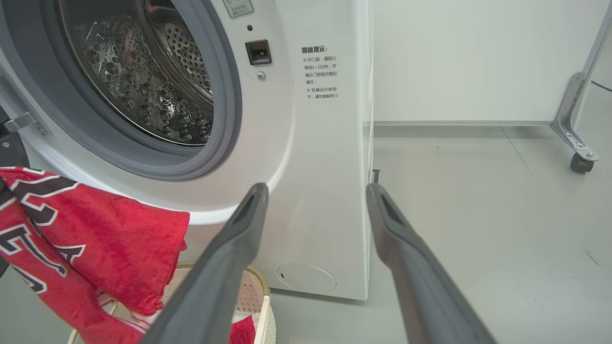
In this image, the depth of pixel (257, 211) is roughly 9 centimeters.
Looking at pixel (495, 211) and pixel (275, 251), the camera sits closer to pixel (275, 251).
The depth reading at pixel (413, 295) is 6 centimeters.
